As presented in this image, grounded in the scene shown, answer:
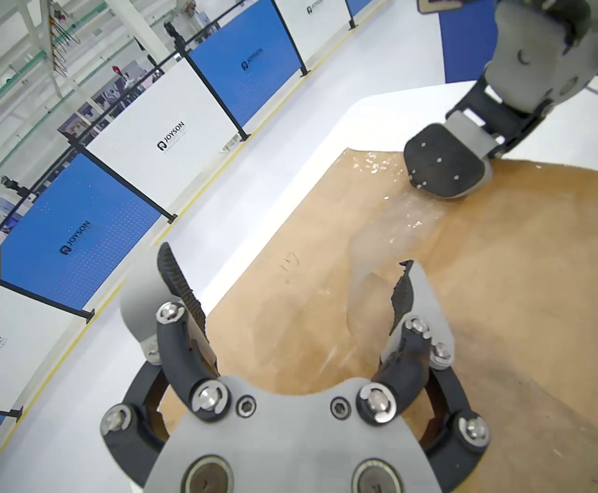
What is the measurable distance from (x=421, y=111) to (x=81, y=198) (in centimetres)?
285.1

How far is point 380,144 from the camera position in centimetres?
49.1

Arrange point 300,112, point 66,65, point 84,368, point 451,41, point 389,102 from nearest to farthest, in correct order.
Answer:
point 389,102
point 451,41
point 84,368
point 300,112
point 66,65

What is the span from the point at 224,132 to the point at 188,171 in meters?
0.69

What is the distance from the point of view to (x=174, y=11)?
4.56m

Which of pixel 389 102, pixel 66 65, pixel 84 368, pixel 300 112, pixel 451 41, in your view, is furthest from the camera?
pixel 66 65

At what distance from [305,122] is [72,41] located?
6.62 m

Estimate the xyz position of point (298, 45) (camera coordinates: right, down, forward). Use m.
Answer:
(0.123, -2.978, 3.086)

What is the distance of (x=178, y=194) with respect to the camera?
2.68 meters

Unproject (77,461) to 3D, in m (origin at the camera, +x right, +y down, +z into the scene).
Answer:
(-1.486, 1.458, 1.341)

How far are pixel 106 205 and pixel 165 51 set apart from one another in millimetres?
1819

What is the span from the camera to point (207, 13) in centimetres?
470.0

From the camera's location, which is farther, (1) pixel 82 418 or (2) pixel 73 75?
(2) pixel 73 75

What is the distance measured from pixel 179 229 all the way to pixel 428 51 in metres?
3.07

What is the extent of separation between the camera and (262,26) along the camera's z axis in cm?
269.0

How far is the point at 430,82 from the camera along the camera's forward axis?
1.68 meters

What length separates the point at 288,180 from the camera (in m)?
1.89

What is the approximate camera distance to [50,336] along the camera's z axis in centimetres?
217.2

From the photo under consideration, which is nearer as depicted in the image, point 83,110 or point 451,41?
point 451,41

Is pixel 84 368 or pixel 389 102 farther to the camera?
pixel 84 368

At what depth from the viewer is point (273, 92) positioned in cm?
307.2

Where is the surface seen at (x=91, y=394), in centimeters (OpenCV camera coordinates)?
(-157.7, 112.7, 164.0)

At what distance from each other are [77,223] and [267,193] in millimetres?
1952
